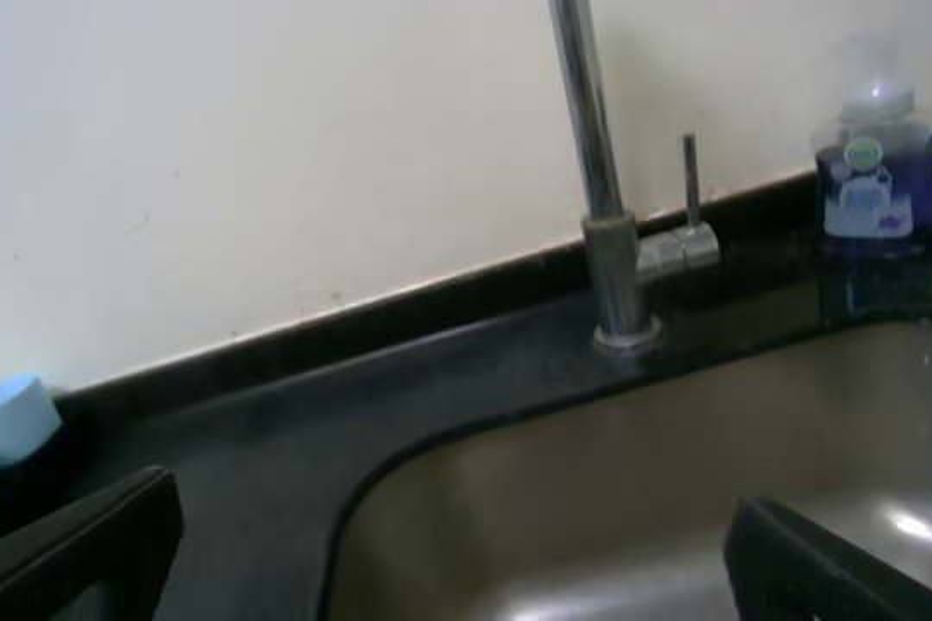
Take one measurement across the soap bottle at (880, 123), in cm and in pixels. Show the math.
True span ≈ 15.4 cm
Edges: (866, 256), (890, 39)
Apparent span = √((890 − 866)² + (256 − 39)²) = 218 px
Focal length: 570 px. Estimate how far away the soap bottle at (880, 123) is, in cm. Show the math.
Distance = focal length × true span / apparent span = 570 × 15.4 / 218 = 40.3 cm
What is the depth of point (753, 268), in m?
0.461
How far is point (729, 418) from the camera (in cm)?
38.7
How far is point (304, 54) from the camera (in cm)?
41.5
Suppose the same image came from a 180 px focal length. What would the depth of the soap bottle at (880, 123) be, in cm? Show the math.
Distance = focal length × true span / apparent span = 180 × 15.4 / 218 = 12.7 cm
